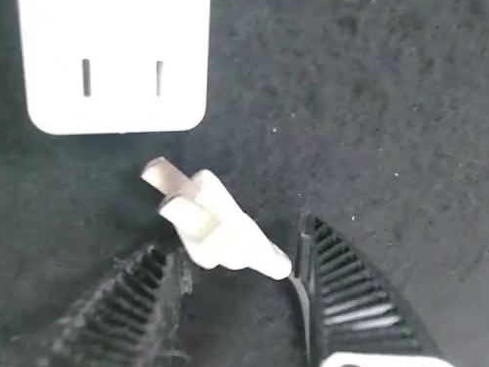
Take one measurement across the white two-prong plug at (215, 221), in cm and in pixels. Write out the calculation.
Actual size: about 1.6 cm
Edge pixels: (186, 247), (236, 203)
Size in pixels = sqrt((236 - 186)^2 + (247 - 203)^2) = 67 px
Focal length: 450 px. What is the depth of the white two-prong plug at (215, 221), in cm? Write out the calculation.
Distance = focal length * actual size / size in pixels = 450 * 1.6 / 67 = 10.7 cm
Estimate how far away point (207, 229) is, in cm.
10.5
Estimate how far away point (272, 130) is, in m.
0.116
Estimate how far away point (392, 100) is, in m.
0.130
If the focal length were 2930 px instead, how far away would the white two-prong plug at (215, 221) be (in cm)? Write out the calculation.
Distance = focal length * actual size / size in pixels = 2930 * 1.6 / 67 = 70.0 cm
